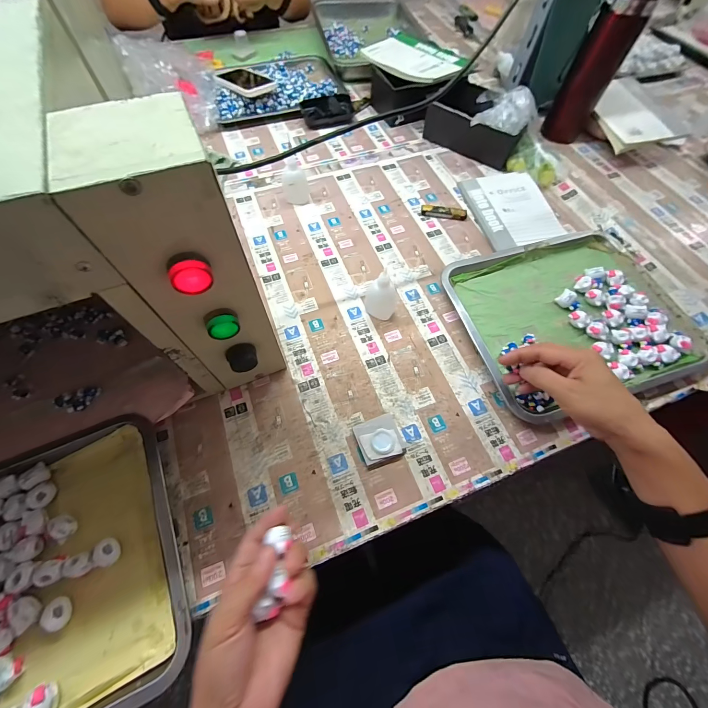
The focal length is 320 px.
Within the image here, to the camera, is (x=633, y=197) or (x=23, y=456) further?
(x=633, y=197)

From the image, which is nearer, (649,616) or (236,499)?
(236,499)

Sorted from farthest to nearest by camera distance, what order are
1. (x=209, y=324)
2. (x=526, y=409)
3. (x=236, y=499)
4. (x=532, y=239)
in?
1. (x=532, y=239)
2. (x=526, y=409)
3. (x=236, y=499)
4. (x=209, y=324)

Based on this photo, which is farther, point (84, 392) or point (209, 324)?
point (84, 392)

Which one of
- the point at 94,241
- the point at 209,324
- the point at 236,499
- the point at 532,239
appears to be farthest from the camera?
the point at 532,239

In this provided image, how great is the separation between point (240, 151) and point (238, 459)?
0.588m

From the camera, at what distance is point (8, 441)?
362mm

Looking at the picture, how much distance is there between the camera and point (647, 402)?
1.349 ft

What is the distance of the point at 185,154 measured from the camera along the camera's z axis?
17.9cm

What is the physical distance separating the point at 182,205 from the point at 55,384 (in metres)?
0.356

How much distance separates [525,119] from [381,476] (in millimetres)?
648

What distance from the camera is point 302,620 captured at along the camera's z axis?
0.845 ft

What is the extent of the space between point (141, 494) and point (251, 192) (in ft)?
1.651

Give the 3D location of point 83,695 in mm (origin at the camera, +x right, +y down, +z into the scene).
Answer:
(-236, 298, 277)

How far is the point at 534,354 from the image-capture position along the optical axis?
346 millimetres

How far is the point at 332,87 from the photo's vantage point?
2.319 feet

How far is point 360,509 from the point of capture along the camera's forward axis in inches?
13.84

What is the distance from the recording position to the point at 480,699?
1.020 ft

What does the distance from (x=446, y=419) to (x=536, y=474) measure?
83.4 cm

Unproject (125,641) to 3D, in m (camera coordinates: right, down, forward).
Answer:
(-0.213, 0.267, 0.296)

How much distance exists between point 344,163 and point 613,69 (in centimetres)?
47.3

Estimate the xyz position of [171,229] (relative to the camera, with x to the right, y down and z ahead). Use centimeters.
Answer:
(-11.7, -8.0, 20.4)

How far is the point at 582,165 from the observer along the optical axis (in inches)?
23.44
